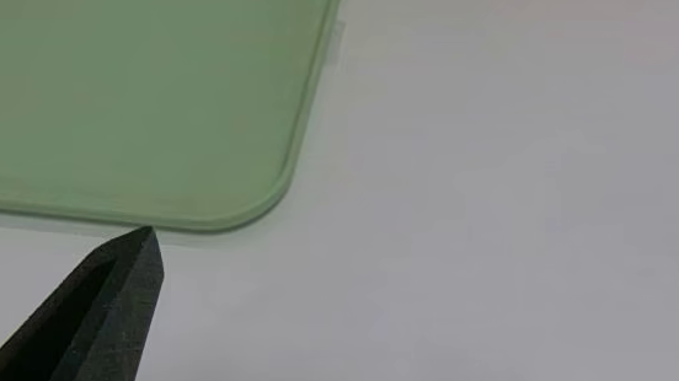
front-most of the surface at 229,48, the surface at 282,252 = surface at 282,252
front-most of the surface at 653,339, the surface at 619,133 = surface at 653,339
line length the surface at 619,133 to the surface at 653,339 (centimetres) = 10
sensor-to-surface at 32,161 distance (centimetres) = 36
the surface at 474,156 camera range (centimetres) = 35
